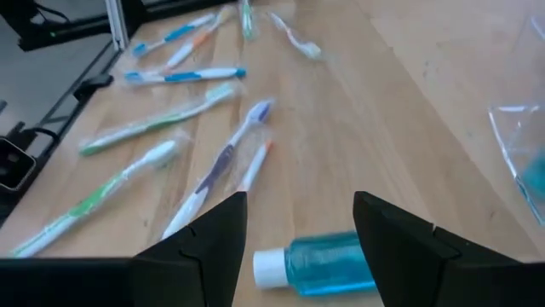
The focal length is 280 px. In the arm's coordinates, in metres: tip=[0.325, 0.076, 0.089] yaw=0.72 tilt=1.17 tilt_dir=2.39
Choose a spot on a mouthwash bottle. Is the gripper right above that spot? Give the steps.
Mouthwash bottle: at (318, 265)
Where the gripper would land: (321, 276)
Error right in the image ~ -0.001 m
Error up in the image ~ 0.005 m
Image right, in the arm's axes = (cos(yaw), sin(yaw)) = (cos(0.72), sin(0.72)) = (0.752, 0.659)
Image up, in the arm's axes = (-sin(yaw), cos(yaw)) = (-0.659, 0.752)
Move = error right * image right + error up * image up = -0.001 * (0.752, 0.659) + 0.005 * (-0.659, 0.752) = (-0.004, 0.003) m
Goal = tip + move = (0.325, 0.076) + (-0.004, 0.003) = (0.321, 0.079) m
Length of the move = sqrt((-0.004)**2 + 0.003**2) = 0.005 m
Lined up (within 0.02 m)? 0.005 < 0.02, so yes
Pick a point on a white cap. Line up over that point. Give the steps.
White cap: at (269, 264)
Where the gripper would land: (321, 276)
Error right in the image ~ -0.030 m
Error up in the image ~ 0.008 m
Image right, in the arm's axes = (cos(yaw), sin(yaw)) = (cos(0.72), sin(0.72)) = (0.752, 0.659)
Image up, in the arm's axes = (-sin(yaw), cos(yaw)) = (-0.659, 0.752)
Move = error right * image right + error up * image up = -0.030 * (0.752, 0.659) + 0.008 * (-0.659, 0.752) = (-0.028, -0.014) m
Goal = tip + move = (0.325, 0.076) + (-0.028, -0.014) = (0.297, 0.062) m
Length of the move = sqrt((-0.028)**2 + (-0.014)**2) = 0.031 m
Already lined up (within 0.02 m)? 0.031 >= 0.02, so no
